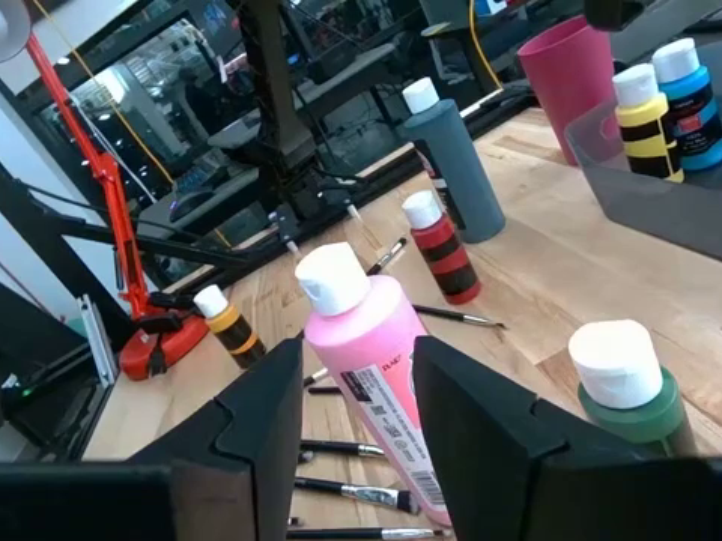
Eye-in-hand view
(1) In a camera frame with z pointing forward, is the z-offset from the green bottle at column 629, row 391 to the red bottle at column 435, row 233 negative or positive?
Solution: Positive
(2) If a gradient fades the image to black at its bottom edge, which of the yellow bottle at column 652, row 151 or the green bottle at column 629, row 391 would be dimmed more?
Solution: The green bottle
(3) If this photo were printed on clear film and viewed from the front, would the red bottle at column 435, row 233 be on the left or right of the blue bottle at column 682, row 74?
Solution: Left
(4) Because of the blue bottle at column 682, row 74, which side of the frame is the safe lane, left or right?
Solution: Left
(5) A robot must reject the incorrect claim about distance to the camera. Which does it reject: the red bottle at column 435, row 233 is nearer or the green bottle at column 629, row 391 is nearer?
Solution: The red bottle is nearer
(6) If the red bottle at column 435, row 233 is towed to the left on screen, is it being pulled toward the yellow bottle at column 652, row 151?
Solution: No
